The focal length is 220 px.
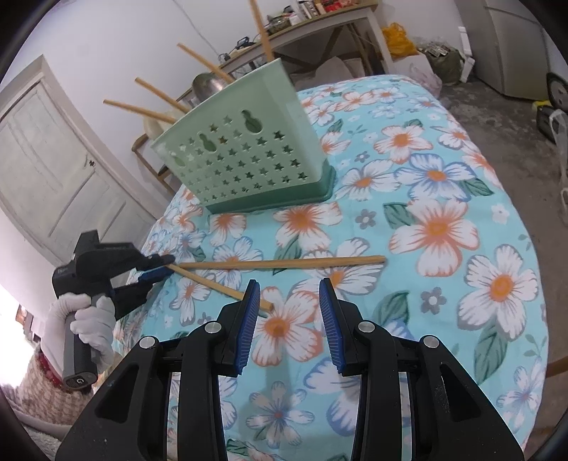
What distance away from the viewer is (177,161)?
0.229 metres

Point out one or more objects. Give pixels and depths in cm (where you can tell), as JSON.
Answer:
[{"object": "green perforated utensil holder", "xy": [245, 156], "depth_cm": 20.2}, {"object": "white door", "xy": [53, 159]}]

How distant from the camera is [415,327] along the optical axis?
106 millimetres

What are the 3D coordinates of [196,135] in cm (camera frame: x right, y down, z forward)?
(-9.5, -9.9, 19.0)

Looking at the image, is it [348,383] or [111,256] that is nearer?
[348,383]

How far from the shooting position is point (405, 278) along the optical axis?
0.129 m

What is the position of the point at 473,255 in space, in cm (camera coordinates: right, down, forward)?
(12.5, 1.5, 10.9)

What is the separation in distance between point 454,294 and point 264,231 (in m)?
0.178

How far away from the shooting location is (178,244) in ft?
0.947

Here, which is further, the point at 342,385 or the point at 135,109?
the point at 135,109

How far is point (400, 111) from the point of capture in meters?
0.233

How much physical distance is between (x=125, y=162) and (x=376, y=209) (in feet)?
5.499

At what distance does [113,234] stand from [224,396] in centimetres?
177.3

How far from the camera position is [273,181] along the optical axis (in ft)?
0.727

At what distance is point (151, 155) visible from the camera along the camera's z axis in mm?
1329

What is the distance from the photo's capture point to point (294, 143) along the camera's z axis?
6.99 inches

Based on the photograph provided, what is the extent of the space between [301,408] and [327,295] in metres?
0.079

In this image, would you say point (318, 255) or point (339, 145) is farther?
point (339, 145)
